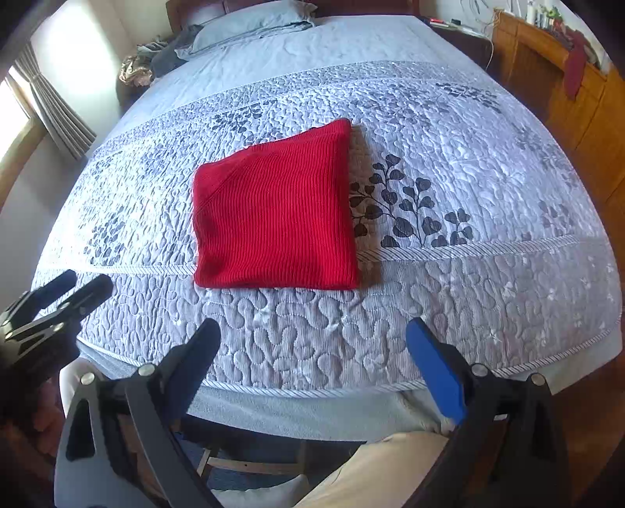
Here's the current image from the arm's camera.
Question: Work out whether pixel <147, 210> or pixel <366, 181> is the more distant one. Answer in JSON.
Answer: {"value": "pixel <147, 210>"}

Question: Please give distance of pixel <366, 181> from pixel <277, 243>. Give it in m. Answer in JSON.
Answer: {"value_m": 0.155}

Question: What's the depth of pixel <277, 243> in this frame? Give it in m. Answer in JSON.
Answer: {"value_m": 0.278}

Question: what is distance of pixel <225, 392> to the camera
Give it in m. Answer in JSON.
Answer: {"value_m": 0.246}

Question: In terms of distance to the camera, which is greater: pixel <330, 125> or pixel <464, 240>? Answer in JSON.
Answer: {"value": "pixel <330, 125>"}

Question: Quick one: depth of pixel <305, 286>? Give it in m. Answer in JSON.
Answer: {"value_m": 0.264}

Question: Straight-line distance, pixel <147, 210> to pixel <330, 125>? Give it in m. Answer in JSON.
Answer: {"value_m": 0.409}

